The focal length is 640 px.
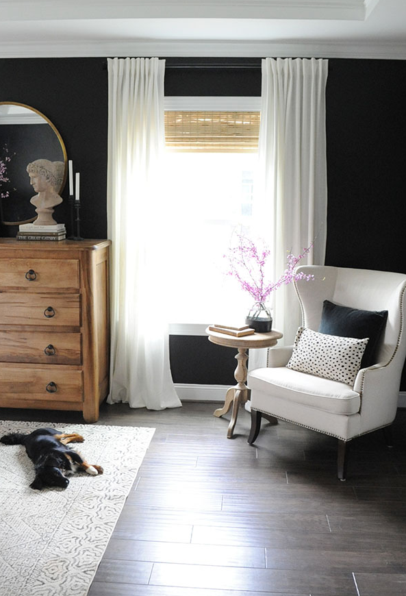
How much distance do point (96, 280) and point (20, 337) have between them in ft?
1.99

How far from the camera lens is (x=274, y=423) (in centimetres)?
417

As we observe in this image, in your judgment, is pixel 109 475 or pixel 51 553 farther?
pixel 109 475

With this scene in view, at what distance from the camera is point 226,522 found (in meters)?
2.91

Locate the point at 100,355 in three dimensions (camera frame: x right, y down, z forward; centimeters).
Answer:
(-69, 39, 428)

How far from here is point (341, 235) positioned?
4370 millimetres

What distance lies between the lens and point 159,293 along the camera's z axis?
439 centimetres

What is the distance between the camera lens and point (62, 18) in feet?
12.1

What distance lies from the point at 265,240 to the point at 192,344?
93 cm

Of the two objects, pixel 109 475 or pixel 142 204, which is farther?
pixel 142 204

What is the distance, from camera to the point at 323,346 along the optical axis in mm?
3687

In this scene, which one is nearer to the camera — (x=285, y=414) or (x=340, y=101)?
(x=285, y=414)

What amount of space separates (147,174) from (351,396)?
203 centimetres

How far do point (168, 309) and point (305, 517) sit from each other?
6.46 feet

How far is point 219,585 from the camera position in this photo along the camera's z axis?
2.43 metres

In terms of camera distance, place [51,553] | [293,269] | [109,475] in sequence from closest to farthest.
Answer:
[51,553]
[109,475]
[293,269]

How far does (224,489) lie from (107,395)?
5.15 ft

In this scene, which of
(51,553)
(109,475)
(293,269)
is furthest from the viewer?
(293,269)

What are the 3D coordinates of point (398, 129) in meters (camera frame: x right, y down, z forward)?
(1.31, -1.12, 4.27)

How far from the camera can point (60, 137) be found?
4.46 meters

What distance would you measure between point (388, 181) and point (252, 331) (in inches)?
55.5

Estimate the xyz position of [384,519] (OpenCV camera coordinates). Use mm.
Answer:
(857, 1046, 2943)

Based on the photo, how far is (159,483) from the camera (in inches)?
130
